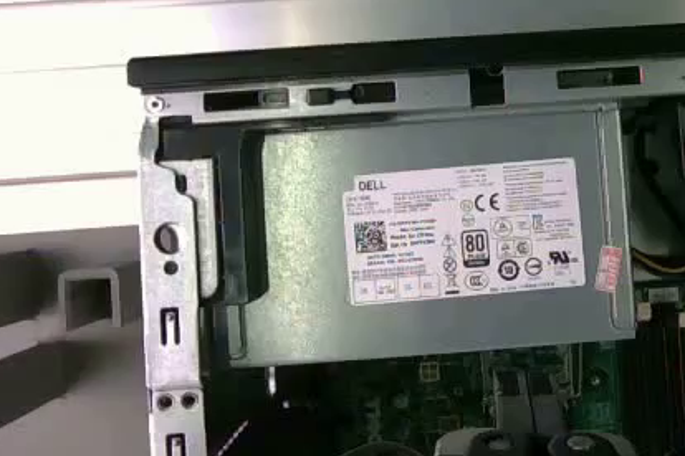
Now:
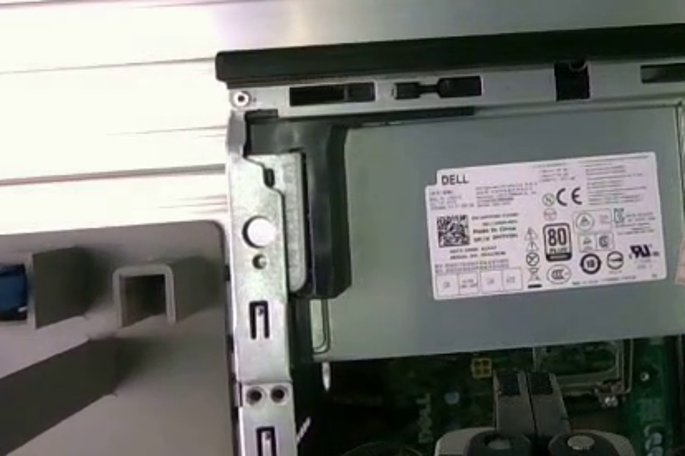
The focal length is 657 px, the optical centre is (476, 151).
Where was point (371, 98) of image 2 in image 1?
[285, 104]
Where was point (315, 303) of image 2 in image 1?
[231, 309]
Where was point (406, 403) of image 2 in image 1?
[353, 407]
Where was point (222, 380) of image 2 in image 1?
hidden
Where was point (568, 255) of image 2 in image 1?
[486, 261]
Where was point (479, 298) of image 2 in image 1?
[397, 304]
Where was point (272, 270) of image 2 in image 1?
[183, 276]
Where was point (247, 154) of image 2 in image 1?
[159, 160]
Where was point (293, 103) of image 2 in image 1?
[207, 109]
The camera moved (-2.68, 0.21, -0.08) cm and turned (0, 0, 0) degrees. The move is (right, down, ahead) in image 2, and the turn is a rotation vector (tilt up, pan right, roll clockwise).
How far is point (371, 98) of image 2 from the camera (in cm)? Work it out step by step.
In image 1: (285, 104)
Lens distortion: small
Corrected for the turn = (285, 104) rotated by (0, 0, 0) degrees = (285, 104)
Parallax in x = 285 - 371 = -86 px
Pixels from centre = 285 - 476 = -191 px
Depth = (focal length * move right - pixels from centre * move ahead) / parallax = (657 * (-2.68) - (-191) * (-0.08)) / (-86) = (-1760.76 - 15.28) / (-86) = -1776.04 / (-86) = 20.7 cm
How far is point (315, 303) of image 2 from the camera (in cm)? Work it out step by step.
In image 1: (231, 309)
Lens distortion: small
Corrected for the turn = (231, 309) rotated by (0, 0, 0) degrees = (231, 309)
Parallax in x = 231 - 315 = -84 px
Pixels from centre = 231 - 476 = -245 px
Depth = (focal length * move right - pixels from centre * move ahead) / parallax = (657 * (-2.68) - (-245) * (-0.08)) / (-84) = (-1760.76 - 19.6) / (-84) = -1780.36 / (-84) = 21.2 cm
